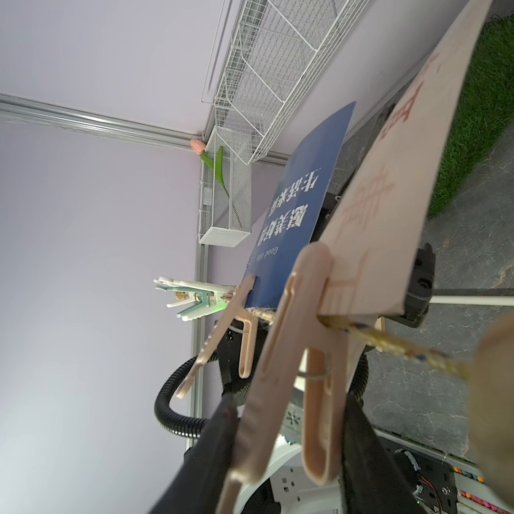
left/right shift for the beige clothespin near (235, 311) (m) = 0.03 left
camera depth of the beige clothespin near (235, 311) (m) = 0.19
